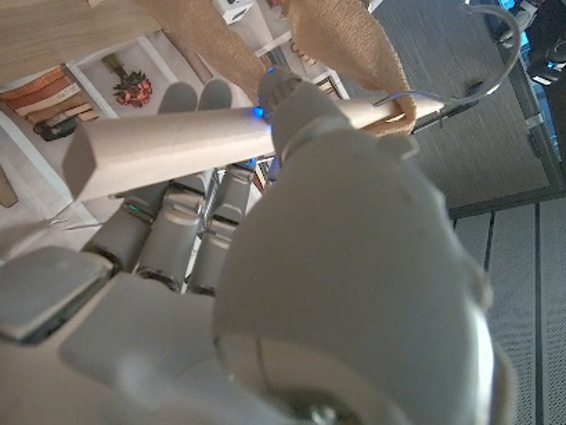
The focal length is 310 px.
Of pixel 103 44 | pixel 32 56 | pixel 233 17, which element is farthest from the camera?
pixel 233 17

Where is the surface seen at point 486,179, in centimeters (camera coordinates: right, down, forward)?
(118.0, -17.6, 206.8)

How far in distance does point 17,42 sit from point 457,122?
2.082 metres

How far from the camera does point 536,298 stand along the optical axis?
152.9 centimetres

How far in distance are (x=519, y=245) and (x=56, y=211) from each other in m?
2.038

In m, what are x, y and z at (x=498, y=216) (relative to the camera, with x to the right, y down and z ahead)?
(1.197, 0.029, 1.978)

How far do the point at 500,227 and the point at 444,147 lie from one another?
1.685 feet

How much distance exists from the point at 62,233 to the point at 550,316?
1.783m

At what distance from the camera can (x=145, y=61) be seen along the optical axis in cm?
66.4

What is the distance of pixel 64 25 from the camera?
45.1cm

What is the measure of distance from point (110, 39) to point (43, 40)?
158 mm

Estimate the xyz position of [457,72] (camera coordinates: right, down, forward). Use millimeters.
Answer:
(901, -683, 1841)

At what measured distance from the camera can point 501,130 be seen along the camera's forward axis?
1913mm

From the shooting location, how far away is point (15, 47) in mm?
408

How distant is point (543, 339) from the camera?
4.543ft

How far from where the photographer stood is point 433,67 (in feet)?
6.116

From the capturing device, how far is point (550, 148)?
1.840m

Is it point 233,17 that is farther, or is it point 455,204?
point 455,204

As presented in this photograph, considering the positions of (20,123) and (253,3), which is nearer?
(20,123)

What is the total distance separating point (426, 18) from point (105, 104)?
176.5 cm

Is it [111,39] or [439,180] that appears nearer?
[111,39]

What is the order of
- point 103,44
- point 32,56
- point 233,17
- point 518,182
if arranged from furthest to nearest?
point 518,182 > point 233,17 > point 103,44 > point 32,56

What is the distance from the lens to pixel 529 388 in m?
1.272
